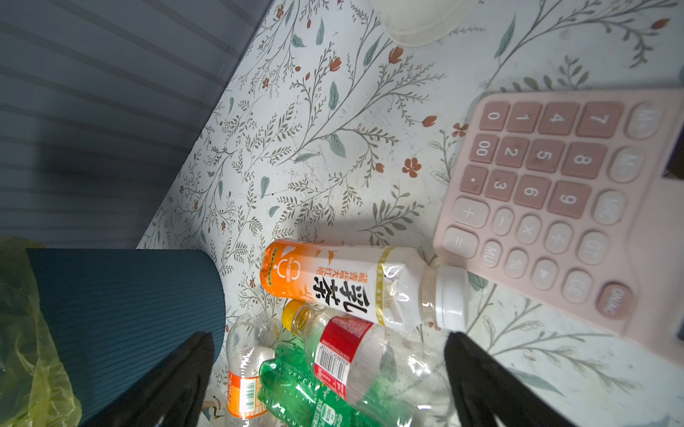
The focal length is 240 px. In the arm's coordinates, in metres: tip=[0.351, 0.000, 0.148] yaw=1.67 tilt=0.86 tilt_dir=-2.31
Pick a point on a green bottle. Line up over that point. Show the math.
Green bottle: pixel (295, 396)
Going straight down, the gripper lands at: (408, 300)
Offset right in the picture ≈ -0.120 m
Offset up in the picture ≈ -0.104 m
Picture right, in the arm's axes = (cos(yaw), sin(yaw)) = (cos(1.67), sin(1.67)) = (-0.099, 0.995)
Picture up, in the arm's axes = (-sin(yaw), cos(yaw)) = (-0.995, -0.099)
Move = offset right × picture right + offset up × picture up = -0.120 × (-0.099, 0.995) + (-0.104) × (-0.995, -0.099) = (0.115, -0.109) m
New position = tip + move = (0.351, 0.000) + (0.115, -0.109) = (0.466, -0.109) m
Length of the move = √(0.115² + (-0.109)²) = 0.158 m
Lined up before moving (within 0.02 m)? 0.158 ≥ 0.02, so no
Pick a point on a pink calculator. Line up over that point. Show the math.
Pink calculator: pixel (561, 217)
Going straight down, the gripper lands at: (408, 300)
Offset right in the picture ≈ 0.085 m
Offset up in the picture ≈ 0.051 m
Picture right, in the arm's axes = (cos(yaw), sin(yaw)) = (cos(1.67), sin(1.67)) = (-0.099, 0.995)
Picture up, in the arm's axes = (-sin(yaw), cos(yaw)) = (-0.995, -0.099)
Move = offset right × picture right + offset up × picture up = 0.085 × (-0.099, 0.995) + 0.051 × (-0.995, -0.099) = (-0.059, 0.080) m
New position = tip + move = (0.351, 0.000) + (-0.059, 0.080) = (0.292, 0.080) m
Length of the move = √((-0.059)² + 0.080²) = 0.099 m
Lined up before moving (within 0.02 m)? 0.099 ≥ 0.02, so no
